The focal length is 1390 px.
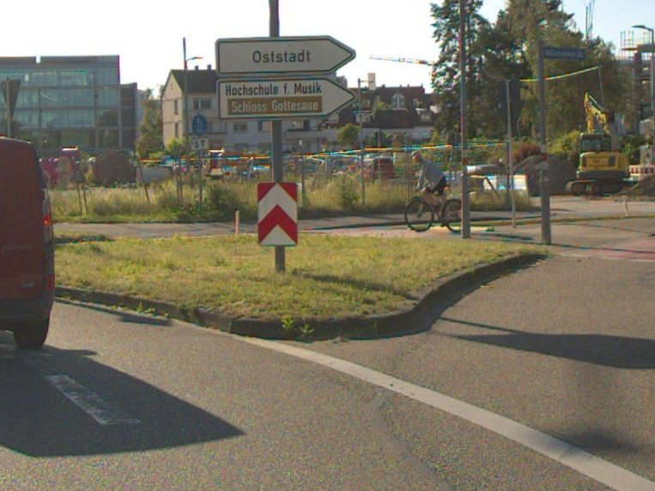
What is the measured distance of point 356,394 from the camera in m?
9.14

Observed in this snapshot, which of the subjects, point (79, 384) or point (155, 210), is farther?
point (155, 210)

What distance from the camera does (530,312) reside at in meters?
14.0

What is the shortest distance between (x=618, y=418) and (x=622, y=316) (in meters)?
5.43

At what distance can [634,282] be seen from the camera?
675 inches

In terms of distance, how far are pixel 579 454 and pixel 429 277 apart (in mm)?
8944

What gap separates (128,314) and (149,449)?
715cm

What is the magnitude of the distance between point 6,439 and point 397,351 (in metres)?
4.40

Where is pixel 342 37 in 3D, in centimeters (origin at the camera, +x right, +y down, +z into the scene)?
(20, -249, 1734)

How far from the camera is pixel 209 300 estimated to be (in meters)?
14.2

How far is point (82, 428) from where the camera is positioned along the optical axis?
803 centimetres

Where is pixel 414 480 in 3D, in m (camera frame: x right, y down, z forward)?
(0.41, 1.07, 6.75)

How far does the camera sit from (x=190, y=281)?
15.9 metres

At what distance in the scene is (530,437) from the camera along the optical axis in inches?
302

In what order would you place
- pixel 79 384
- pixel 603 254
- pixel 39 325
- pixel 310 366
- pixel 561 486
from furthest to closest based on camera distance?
pixel 603 254 → pixel 39 325 → pixel 310 366 → pixel 79 384 → pixel 561 486

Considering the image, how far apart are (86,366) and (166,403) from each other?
1.62 metres

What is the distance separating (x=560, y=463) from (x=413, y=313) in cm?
653

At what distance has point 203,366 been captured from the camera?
10.3 metres

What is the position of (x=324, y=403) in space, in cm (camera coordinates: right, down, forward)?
(-2, 95, 885)

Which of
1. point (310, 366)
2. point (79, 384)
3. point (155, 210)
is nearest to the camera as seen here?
point (79, 384)

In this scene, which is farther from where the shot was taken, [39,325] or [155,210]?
[155,210]

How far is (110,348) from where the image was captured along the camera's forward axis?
37.8 feet

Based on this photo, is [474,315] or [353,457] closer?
[353,457]
